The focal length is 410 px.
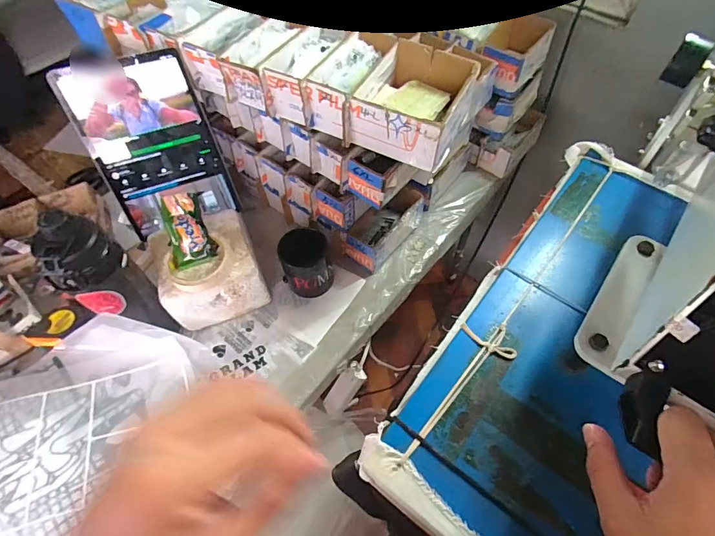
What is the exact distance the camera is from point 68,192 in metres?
0.803

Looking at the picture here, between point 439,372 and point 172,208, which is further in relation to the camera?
point 172,208

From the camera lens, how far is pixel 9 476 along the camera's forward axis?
56.2cm

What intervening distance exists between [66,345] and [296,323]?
337 mm

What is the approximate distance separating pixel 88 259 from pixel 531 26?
837mm

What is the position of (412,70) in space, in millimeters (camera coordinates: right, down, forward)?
(84, -294, 599)

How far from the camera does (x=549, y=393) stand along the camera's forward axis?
435 mm

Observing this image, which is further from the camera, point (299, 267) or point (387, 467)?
point (299, 267)

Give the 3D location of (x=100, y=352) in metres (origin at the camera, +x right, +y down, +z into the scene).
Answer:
(-0.382, 0.127, 0.648)

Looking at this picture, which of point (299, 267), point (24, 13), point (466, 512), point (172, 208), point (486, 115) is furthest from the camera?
point (24, 13)

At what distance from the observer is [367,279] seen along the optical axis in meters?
0.733

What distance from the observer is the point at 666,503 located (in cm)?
20.5

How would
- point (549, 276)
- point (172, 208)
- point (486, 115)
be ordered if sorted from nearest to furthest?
1. point (549, 276)
2. point (172, 208)
3. point (486, 115)

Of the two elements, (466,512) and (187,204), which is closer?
(466,512)

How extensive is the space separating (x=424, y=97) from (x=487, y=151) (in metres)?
0.317

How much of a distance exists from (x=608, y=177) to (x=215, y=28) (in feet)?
2.071

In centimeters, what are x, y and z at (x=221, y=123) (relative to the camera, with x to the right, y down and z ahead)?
(-23.9, -25.7, 74.9)

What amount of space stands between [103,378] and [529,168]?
960 mm

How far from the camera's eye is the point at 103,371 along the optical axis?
652mm

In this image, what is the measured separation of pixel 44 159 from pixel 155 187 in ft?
1.744

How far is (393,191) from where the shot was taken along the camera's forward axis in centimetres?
61.1

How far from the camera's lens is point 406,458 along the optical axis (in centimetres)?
40.1

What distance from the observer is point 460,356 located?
45.8 cm
